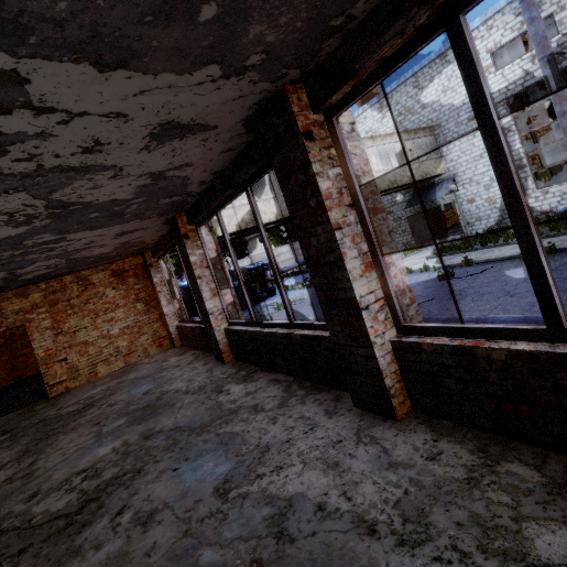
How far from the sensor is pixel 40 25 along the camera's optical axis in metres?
1.56

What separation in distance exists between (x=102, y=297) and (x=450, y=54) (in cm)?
2244

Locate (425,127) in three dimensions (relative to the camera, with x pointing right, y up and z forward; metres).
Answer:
(8.87, 9.88, 21.92)

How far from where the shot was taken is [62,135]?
2598mm

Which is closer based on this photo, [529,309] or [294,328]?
[294,328]

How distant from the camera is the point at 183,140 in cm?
348

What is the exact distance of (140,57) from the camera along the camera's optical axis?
2032mm

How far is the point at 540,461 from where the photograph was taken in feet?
7.95

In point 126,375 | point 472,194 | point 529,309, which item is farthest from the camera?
point 472,194

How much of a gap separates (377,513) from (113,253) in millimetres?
8884

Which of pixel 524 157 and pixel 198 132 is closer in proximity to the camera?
pixel 198 132

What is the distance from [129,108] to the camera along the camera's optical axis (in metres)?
2.55

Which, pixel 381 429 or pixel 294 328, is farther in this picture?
pixel 294 328

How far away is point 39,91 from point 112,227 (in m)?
4.49

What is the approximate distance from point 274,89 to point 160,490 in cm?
391

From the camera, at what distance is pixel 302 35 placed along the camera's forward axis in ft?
7.86

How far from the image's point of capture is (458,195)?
2252 centimetres

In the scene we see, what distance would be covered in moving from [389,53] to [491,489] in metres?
2.97

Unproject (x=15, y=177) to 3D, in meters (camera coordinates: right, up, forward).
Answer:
(-2.44, 0.97, 3.02)

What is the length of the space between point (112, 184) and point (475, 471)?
4.38 metres

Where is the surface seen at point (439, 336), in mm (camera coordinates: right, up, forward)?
(1285, -423, 3033)

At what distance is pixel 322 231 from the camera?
3.32 metres

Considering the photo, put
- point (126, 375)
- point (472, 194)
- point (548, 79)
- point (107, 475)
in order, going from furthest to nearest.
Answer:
1. point (472, 194)
2. point (548, 79)
3. point (126, 375)
4. point (107, 475)
